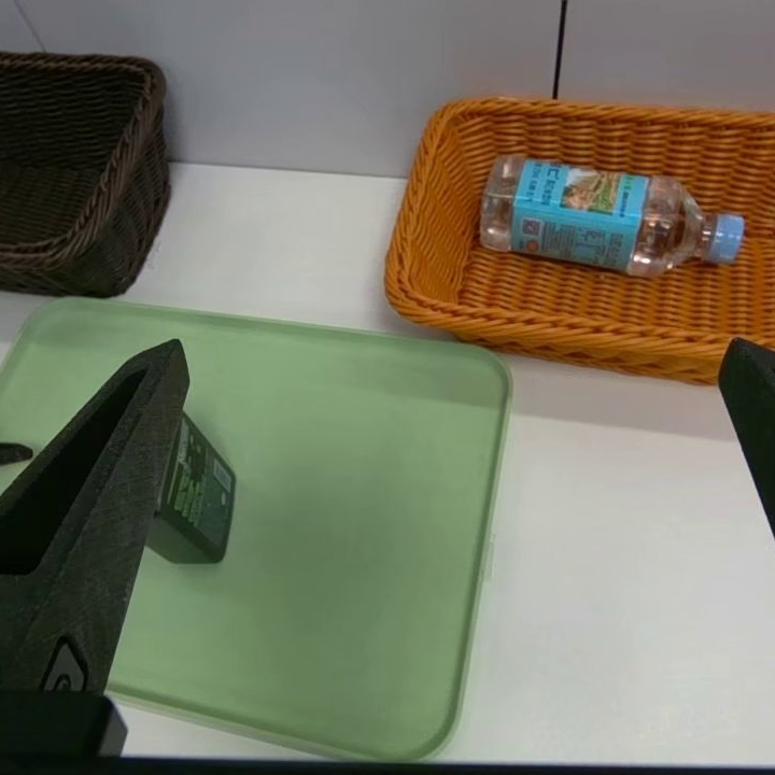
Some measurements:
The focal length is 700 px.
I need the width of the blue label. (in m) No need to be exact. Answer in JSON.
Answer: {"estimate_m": 0.08}
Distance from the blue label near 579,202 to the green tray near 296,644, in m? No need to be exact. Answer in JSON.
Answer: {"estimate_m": 0.34}
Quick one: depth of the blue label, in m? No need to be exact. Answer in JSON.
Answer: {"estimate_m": 0.47}
